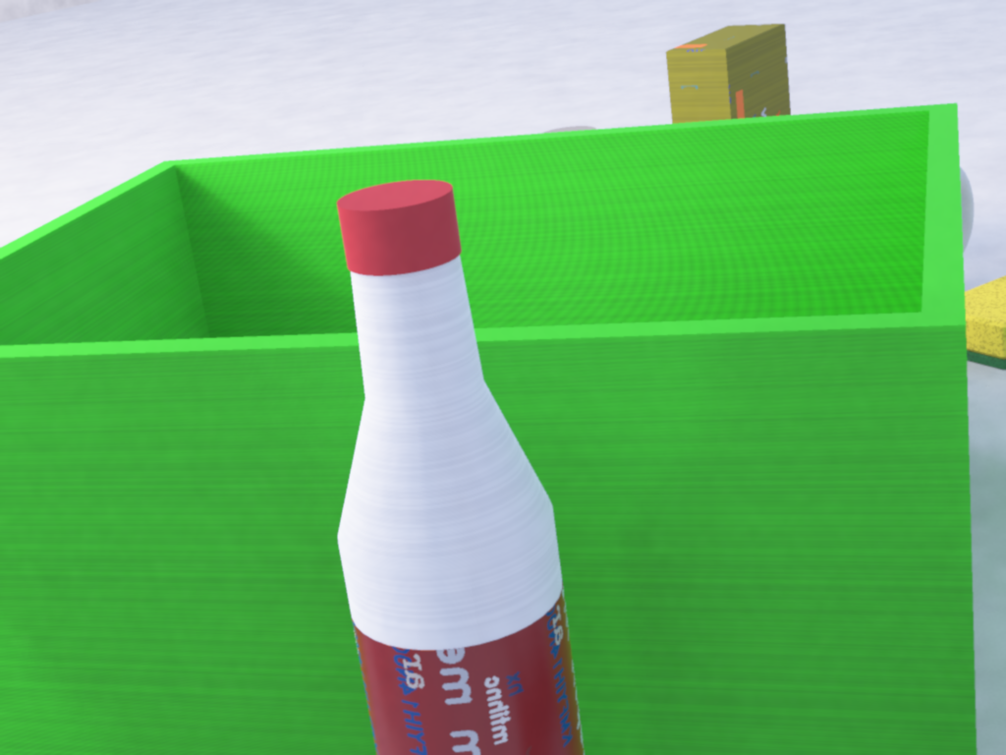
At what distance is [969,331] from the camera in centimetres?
85.2

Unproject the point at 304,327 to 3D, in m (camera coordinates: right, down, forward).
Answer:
(-0.105, -0.026, 0.812)

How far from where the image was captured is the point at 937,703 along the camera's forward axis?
0.47 metres

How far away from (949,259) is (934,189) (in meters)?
0.09

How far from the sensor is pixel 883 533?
18.01 inches

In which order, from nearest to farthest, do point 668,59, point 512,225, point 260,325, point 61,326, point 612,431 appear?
point 612,431 → point 61,326 → point 512,225 → point 260,325 → point 668,59

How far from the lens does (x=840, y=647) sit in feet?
1.56

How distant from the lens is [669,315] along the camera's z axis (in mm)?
757

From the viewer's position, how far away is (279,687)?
537mm

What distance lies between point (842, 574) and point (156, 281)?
42.9cm

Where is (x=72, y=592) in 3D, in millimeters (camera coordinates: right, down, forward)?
(-152, 76, 545)

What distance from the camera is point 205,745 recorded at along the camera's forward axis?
1.823 ft

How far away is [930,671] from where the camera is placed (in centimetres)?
47.0

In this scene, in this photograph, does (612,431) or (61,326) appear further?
(61,326)

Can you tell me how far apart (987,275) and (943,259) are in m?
0.54

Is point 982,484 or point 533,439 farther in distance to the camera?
point 982,484

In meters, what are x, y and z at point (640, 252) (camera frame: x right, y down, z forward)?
(0.067, -0.061, 0.749)

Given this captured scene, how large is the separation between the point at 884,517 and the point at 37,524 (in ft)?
0.94

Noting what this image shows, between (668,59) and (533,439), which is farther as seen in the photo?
(668,59)

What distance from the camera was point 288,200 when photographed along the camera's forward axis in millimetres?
787

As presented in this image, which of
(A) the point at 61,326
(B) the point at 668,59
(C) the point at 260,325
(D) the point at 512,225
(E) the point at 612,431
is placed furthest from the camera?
(B) the point at 668,59

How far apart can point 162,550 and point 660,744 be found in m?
0.18

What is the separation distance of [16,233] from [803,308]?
3.165 ft
